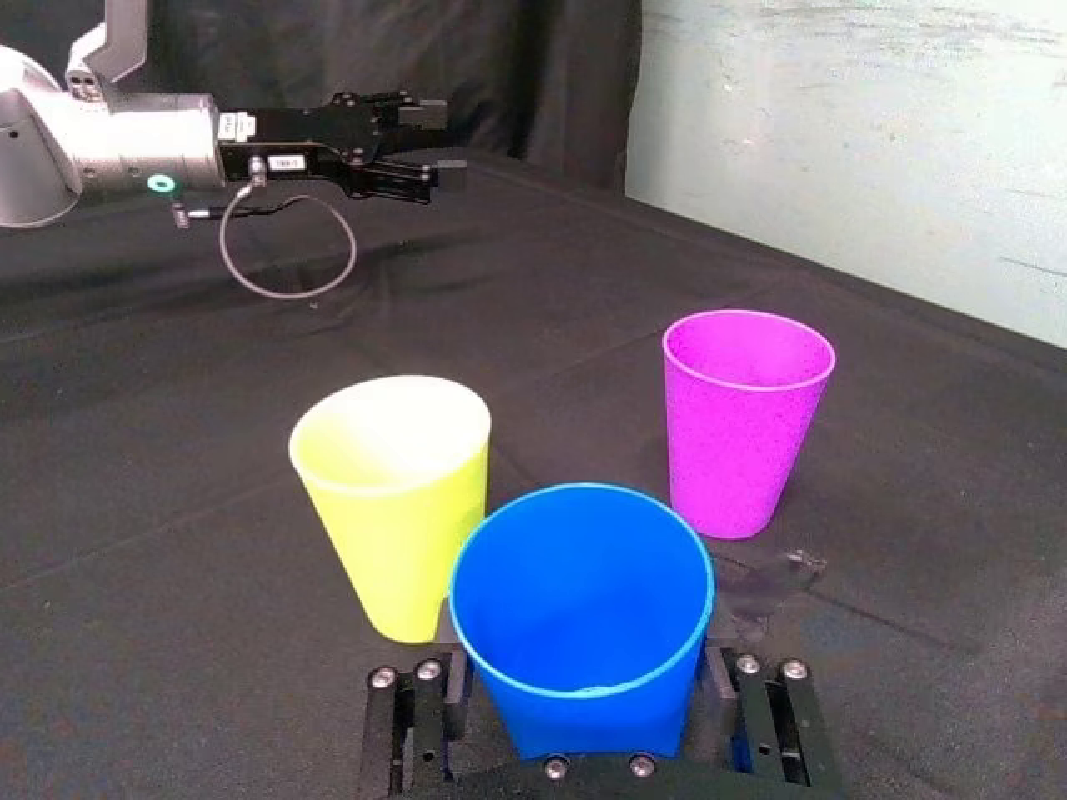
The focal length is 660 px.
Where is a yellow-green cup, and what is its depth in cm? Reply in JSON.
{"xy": [390, 454], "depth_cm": 24.2}
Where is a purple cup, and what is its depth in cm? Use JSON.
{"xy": [746, 429], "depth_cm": 23.6}
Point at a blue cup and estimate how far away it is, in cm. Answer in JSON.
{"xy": [584, 595], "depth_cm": 18.9}
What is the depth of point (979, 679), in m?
0.222
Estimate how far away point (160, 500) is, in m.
0.310
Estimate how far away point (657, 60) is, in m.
0.943
